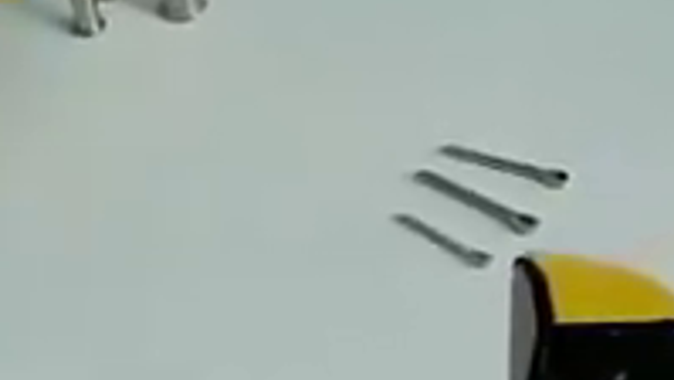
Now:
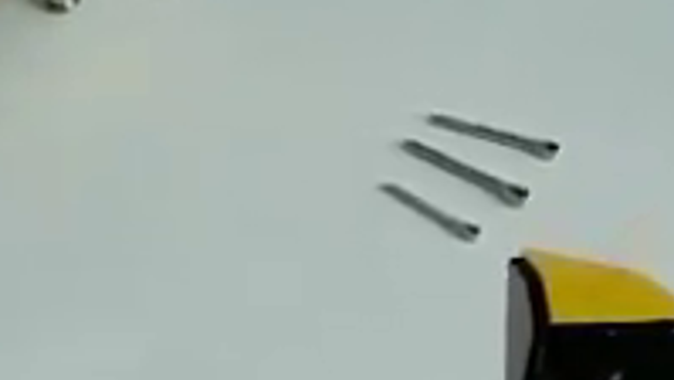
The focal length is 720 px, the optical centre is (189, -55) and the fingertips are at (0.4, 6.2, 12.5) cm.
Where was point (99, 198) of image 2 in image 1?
[117, 223]
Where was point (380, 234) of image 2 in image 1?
[391, 262]
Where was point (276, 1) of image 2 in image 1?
[293, 33]
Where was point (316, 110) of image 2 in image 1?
[331, 140]
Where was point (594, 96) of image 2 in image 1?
[605, 123]
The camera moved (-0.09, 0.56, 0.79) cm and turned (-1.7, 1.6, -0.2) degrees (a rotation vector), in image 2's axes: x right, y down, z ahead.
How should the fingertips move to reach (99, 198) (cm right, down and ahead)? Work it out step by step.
Match in image 1: (117, 223)
Lens distortion: too large to triangulate
Depth ≈ 25.0 cm
Right of the camera ≈ -3.3 cm
Down from the camera ≈ 9.2 cm
Offset = (right, down, depth) − fingertips = (-3.3, 9.2, 25.0) − (0.4, 6.2, 12.5) = (-3.7, 3.0, 12.5) cm
Between the fingers? no
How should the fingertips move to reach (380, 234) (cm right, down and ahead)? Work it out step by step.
Match in image 1: (391, 262)
Lens distortion: too large to triangulate
Depth ≈ 22.4 cm
Right of the camera ≈ 6.5 cm
Down from the camera ≈ 9.8 cm
Offset = (right, down, depth) − fingertips = (6.5, 9.8, 22.4) − (0.4, 6.2, 12.5) = (6.1, 3.6, 9.9) cm
Between the fingers? no
